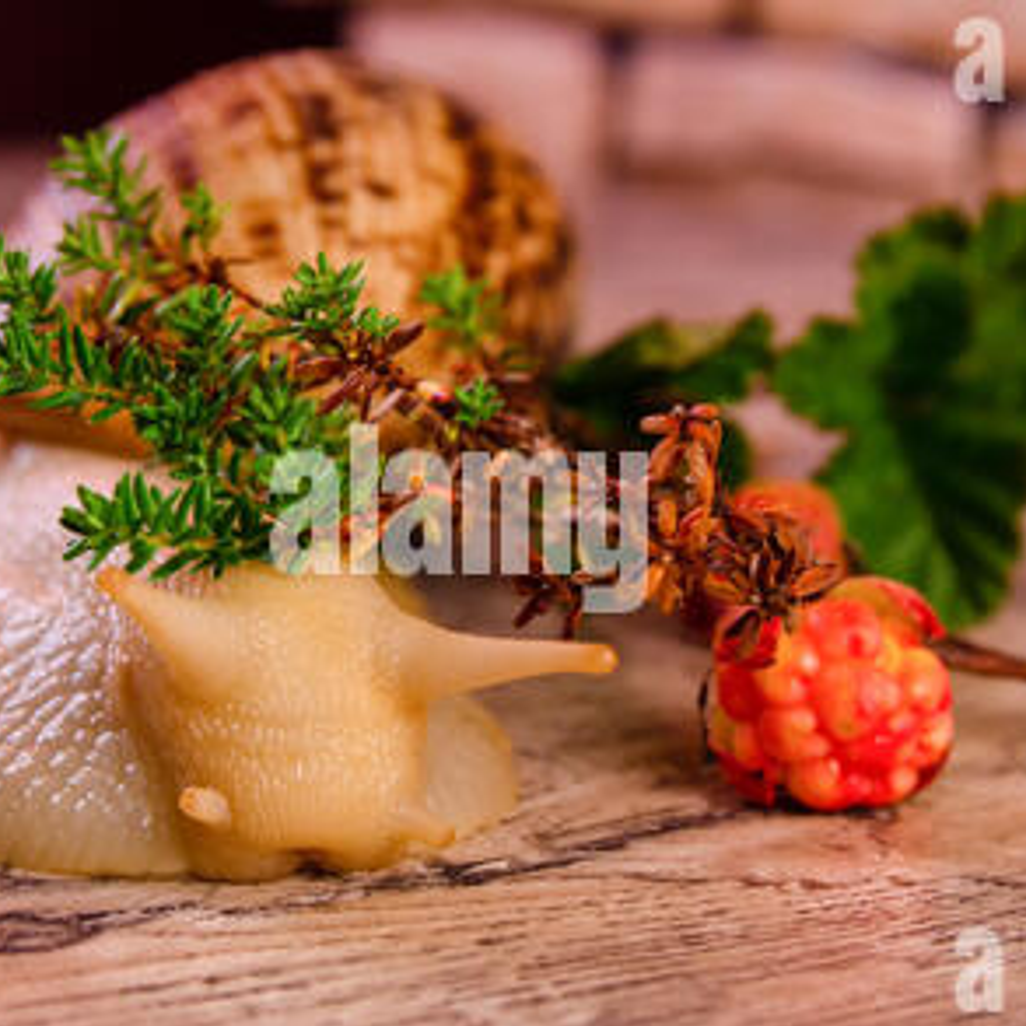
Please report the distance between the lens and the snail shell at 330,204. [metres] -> 0.251
